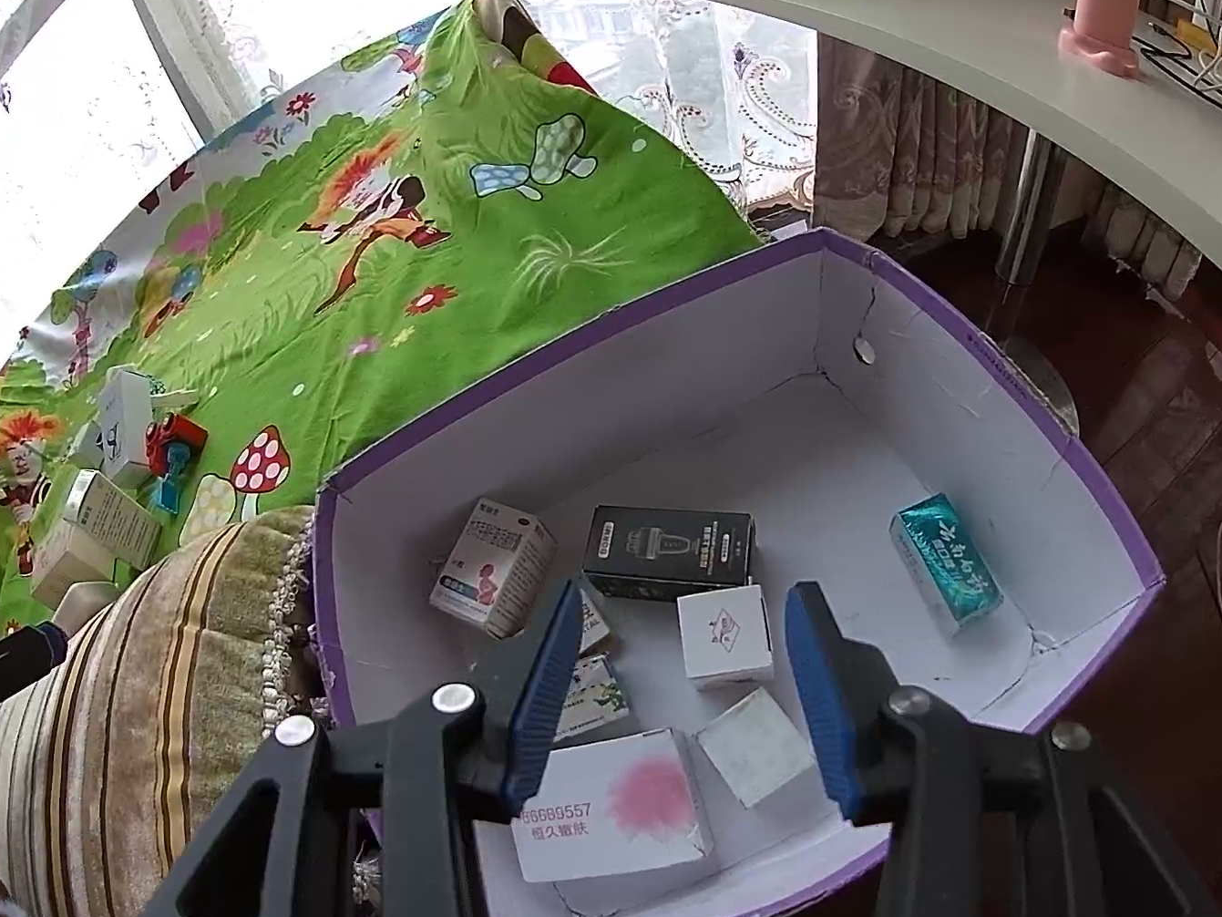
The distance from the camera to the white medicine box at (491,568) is 27.8 centimeters.
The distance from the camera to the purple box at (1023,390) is 20.6 centimeters.
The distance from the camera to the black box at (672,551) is 27.2 centimeters.
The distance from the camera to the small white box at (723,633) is 24.4 centimeters.
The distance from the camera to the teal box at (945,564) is 25.6 centimeters.
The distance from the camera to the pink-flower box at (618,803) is 21.1 centimeters.
